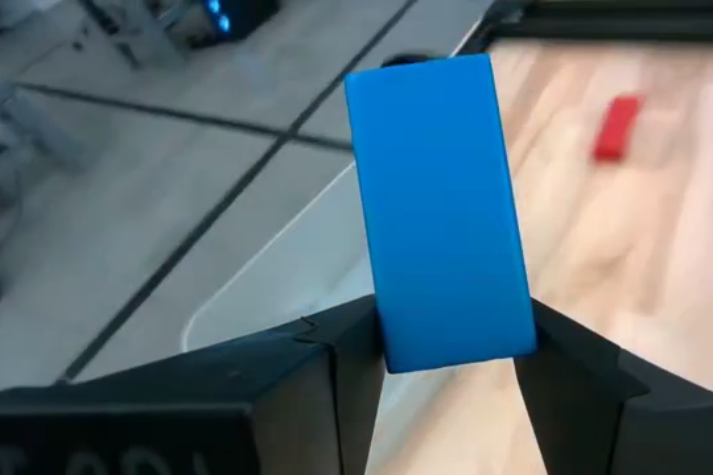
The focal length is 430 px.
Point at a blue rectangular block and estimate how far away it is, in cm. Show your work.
Position in the image: (452, 292)
Edge pixels: (417, 64), (462, 362)
Apparent size = sqrt((462 - 417)^2 + (362 - 64)^2) = 301 px
Physical size: about 5.9 cm
Depth = focal length * physical size / apparent size = 430 * 5.9 / 301 = 8.4 cm
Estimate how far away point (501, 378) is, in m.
0.283
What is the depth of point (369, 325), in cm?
8.3
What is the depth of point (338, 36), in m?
2.520
